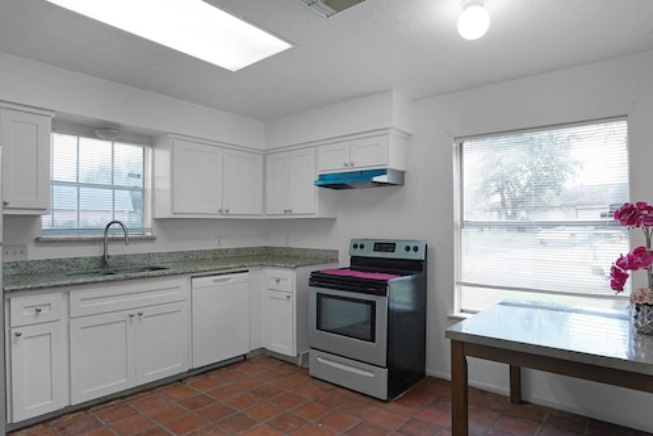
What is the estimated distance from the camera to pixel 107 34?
2.48 metres

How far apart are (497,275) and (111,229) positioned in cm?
329

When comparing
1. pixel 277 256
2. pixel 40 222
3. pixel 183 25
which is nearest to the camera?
pixel 183 25

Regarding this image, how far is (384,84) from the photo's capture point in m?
3.40

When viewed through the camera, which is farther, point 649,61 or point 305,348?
point 305,348

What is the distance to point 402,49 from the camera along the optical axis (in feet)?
8.98

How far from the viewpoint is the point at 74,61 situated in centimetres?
285

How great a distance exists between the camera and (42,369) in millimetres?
2565

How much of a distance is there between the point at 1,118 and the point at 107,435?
7.10ft

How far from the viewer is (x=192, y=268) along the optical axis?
346 centimetres

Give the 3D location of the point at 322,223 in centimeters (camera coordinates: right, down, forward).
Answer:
(-5, 7, 436)

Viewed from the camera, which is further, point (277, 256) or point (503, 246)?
point (277, 256)

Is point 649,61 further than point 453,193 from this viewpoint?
No

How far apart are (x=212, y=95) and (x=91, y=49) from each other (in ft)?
3.64

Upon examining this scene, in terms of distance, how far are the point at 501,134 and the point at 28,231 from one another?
371 centimetres

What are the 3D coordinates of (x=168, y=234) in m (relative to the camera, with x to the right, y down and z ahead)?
(-1.54, 0.17, 3.99)

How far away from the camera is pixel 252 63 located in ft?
9.70

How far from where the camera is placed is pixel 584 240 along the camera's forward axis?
2.95 meters

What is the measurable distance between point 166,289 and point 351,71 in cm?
221

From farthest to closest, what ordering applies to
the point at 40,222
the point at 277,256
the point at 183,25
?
1. the point at 277,256
2. the point at 40,222
3. the point at 183,25

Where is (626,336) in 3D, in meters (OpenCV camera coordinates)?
(1.45, 0.58, 2.02)

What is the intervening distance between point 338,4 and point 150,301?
2452mm

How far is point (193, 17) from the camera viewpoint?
2.44 metres
